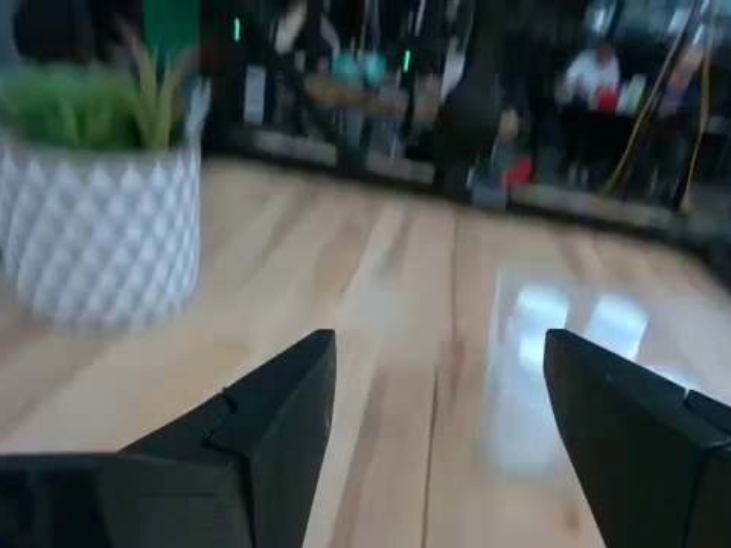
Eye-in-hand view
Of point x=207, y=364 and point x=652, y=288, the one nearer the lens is point x=207, y=364.
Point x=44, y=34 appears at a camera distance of seven hundred thirty-two millimetres.
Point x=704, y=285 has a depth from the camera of six hundred nineteen millimetres.
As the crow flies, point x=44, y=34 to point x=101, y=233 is five hundred eighty-four millimetres.
